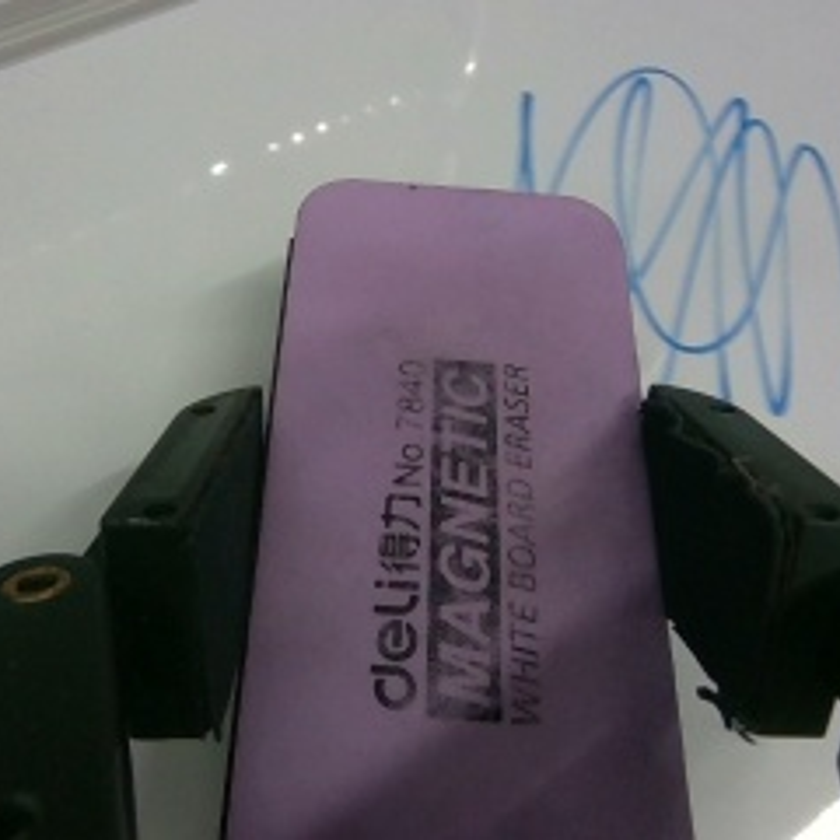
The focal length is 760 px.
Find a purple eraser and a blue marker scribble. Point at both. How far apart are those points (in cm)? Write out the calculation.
Purple eraser: pixel (456, 712), depth ≈ 7.6 cm
Blue marker scribble: pixel (740, 183), depth ≈ 16.2 cm
Difference in the image plane ≈ 10.6 cm
Depth difference = 16.2 − 7.6 = 8.6 cm
Straight-line distance = √(difference in the image plane² + depth difference²) = √(10.6² + 8.6²) = 13.6 cm
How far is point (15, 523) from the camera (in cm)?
12.1
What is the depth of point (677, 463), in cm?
8.3
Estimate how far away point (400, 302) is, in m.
0.098
